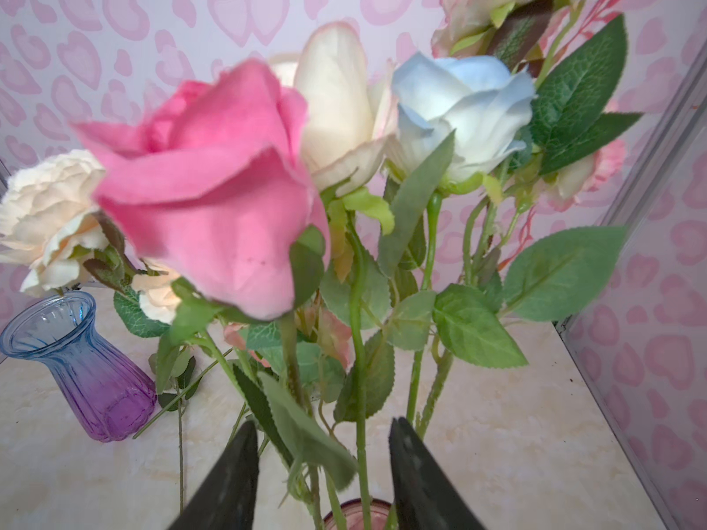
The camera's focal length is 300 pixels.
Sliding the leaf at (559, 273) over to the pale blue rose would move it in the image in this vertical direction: up.
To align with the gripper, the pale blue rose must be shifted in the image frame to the left.
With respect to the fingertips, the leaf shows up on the right side of the frame.
